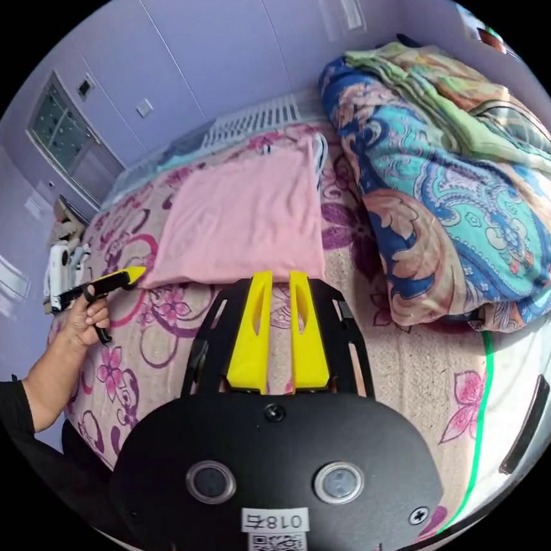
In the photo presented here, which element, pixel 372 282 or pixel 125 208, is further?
pixel 125 208

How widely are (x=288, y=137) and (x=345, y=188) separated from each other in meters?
0.264

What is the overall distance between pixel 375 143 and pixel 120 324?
1.867ft

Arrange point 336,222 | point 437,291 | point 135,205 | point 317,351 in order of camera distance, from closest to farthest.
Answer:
point 317,351 < point 437,291 < point 336,222 < point 135,205

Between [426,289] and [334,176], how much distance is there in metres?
0.252

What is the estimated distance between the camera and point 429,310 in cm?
12.3

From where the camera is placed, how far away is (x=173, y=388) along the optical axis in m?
0.214

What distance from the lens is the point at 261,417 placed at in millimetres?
43

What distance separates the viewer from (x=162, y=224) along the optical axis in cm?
39.7

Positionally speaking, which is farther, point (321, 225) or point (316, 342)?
point (321, 225)

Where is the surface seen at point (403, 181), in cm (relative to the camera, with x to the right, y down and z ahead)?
(13.9, -10.3, 15.0)

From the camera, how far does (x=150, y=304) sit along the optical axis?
0.293 metres

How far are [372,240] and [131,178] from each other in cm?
127.6

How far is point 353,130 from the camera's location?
0.772ft

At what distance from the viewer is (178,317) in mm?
265

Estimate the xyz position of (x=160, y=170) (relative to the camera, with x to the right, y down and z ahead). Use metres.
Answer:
(-0.493, -0.447, 0.604)

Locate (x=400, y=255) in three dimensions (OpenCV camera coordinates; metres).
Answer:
(0.117, -0.019, 0.145)

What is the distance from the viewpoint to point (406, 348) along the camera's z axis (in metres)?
0.159

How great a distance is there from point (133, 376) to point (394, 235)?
44.7cm

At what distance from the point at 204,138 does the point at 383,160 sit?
814 millimetres

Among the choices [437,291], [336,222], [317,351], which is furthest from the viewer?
[336,222]

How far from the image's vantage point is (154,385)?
22.2cm
